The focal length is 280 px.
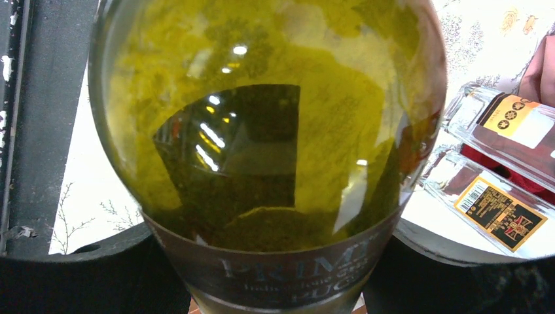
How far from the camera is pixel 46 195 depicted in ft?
0.708

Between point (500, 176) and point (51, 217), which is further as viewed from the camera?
point (500, 176)

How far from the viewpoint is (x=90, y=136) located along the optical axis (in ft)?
0.665

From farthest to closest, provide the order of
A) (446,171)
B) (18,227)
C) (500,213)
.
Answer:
(446,171) → (500,213) → (18,227)

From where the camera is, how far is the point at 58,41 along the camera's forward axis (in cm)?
17.0

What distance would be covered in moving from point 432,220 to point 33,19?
0.513 meters

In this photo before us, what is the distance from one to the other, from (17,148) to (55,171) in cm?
2.6

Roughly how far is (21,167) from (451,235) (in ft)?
2.015

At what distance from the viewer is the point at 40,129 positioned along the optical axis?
191 mm

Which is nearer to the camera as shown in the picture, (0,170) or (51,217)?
(0,170)

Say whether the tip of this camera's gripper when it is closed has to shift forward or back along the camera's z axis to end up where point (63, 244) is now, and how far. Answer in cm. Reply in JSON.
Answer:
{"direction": "forward", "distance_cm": 9.0}

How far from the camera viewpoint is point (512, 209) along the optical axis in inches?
11.12

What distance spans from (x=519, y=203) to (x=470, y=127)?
8.9 cm

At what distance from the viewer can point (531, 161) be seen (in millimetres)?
258

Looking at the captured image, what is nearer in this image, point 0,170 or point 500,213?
point 0,170

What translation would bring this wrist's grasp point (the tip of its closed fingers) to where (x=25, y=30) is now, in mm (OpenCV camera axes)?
(-147, -94, 13)

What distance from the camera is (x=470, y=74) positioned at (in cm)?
31.8

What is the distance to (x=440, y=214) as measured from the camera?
447 mm

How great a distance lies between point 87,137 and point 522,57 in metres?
0.464

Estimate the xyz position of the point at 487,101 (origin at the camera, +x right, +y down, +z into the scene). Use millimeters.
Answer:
(219, -63, 296)

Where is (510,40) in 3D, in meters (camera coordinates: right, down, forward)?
(0.259, -0.134, 0.314)

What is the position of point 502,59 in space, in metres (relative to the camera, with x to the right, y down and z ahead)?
(0.258, -0.117, 0.325)

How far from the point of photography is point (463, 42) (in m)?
0.289

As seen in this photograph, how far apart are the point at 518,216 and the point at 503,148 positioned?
69mm

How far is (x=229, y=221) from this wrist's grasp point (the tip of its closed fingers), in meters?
0.107

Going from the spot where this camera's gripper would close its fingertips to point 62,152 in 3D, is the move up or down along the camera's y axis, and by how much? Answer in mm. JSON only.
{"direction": "up", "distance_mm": 24}

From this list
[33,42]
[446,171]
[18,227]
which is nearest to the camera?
[33,42]
